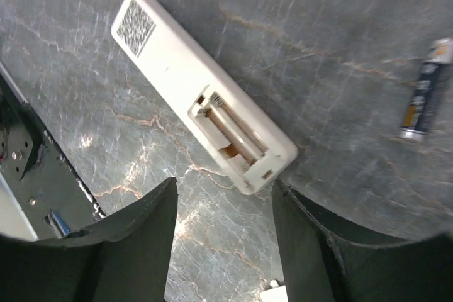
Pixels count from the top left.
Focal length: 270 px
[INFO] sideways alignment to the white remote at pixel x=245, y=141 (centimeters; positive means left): -1.1
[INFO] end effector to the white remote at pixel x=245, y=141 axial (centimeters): 2.1
